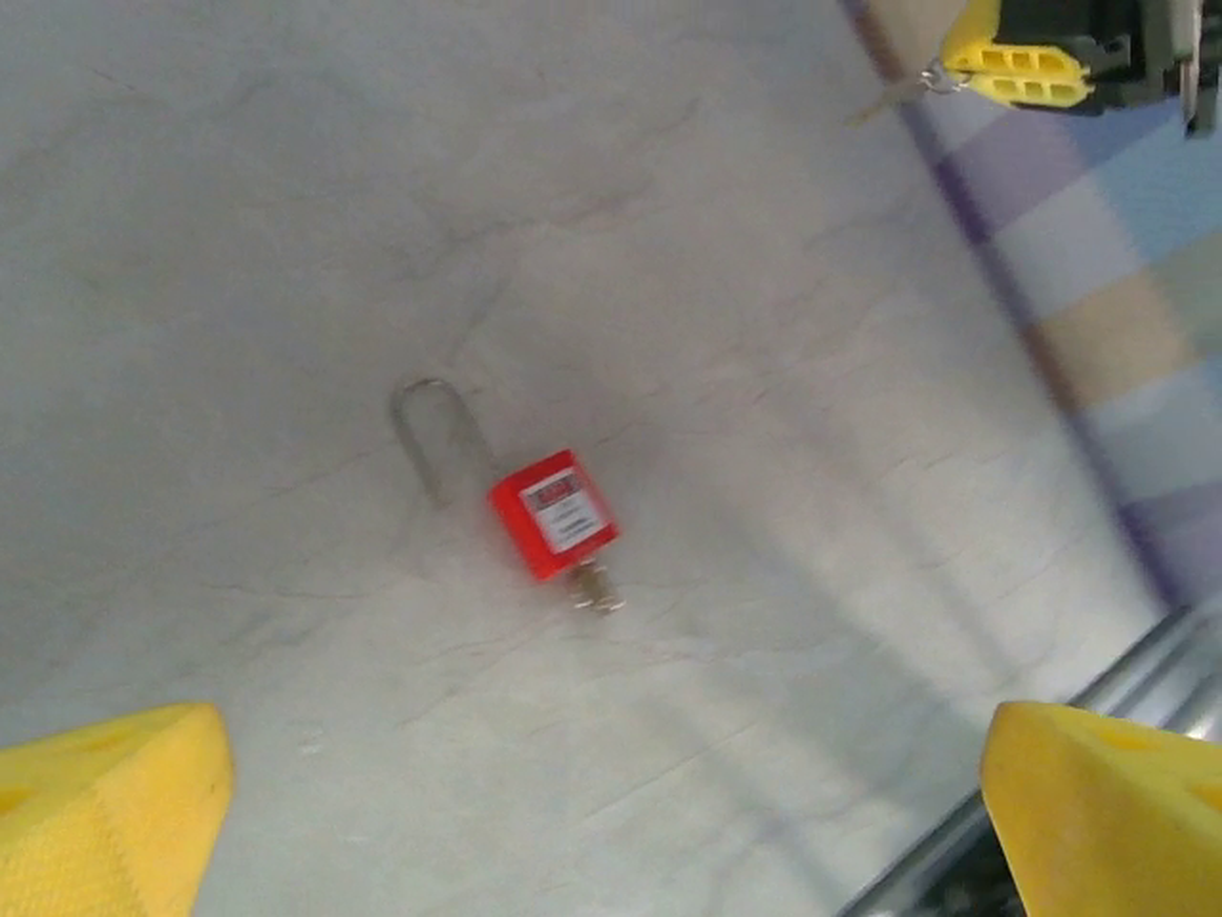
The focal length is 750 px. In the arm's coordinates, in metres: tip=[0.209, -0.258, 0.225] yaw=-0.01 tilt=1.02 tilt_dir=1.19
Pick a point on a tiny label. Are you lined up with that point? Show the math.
Tiny label: at (558, 501)
Where the gripper would land if lowered vertically: (297, 799)
Gap right in the picture ≈ 0.083 m
Gap up in the picture ≈ 0.116 m
Picture right, in the arm's axes = (cos(yaw), sin(yaw)) = (cos(-0.01), sin(-0.01)) = (1.000, -0.010)
Picture up, in the arm's axes = (-sin(yaw), cos(yaw)) = (0.010, 1.000)
Move = gap right × picture right + gap up × picture up = 0.083 × (1.000, -0.010) + 0.116 × (0.010, 1.000) = (0.084, 0.115) m
New position = tip + move = (0.209, -0.258) + (0.084, 0.115) = (0.293, -0.143) m
Length of the move = √(0.084² + 0.115²) = 0.142 m
Lined up (within 0.02 m)? 0.142 ≥ 0.02, so no
